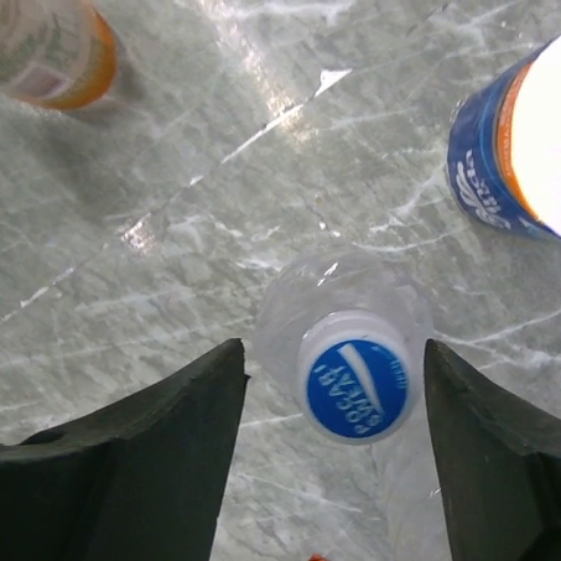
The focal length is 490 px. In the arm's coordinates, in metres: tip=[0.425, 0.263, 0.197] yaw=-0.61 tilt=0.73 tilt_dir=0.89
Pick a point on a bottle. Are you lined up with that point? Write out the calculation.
Bottle: pixel (45, 50)
Where the gripper would land if lowered vertically: (326, 281)
Error right in the picture: about -0.128 m
Error up in the picture: about 0.117 m
Picture right, in the arm's axes = (cos(yaw), sin(yaw)) = (cos(-0.61), sin(-0.61)) = (0.820, -0.573)
Picture up, in the arm's axes = (-sin(yaw), cos(yaw)) = (0.573, 0.820)
Move = error right * picture right + error up * picture up = -0.128 * (0.820, -0.573) + 0.117 * (0.573, 0.820) = (-0.038, 0.169) m
Target = tip + move = (0.425, 0.263) + (-0.038, 0.169) = (0.387, 0.432) m
Distance to move = sqrt((-0.038)^2 + 0.169^2) = 0.173 m
Lined up (within 0.02 m)? 0.173 >= 0.02, so no
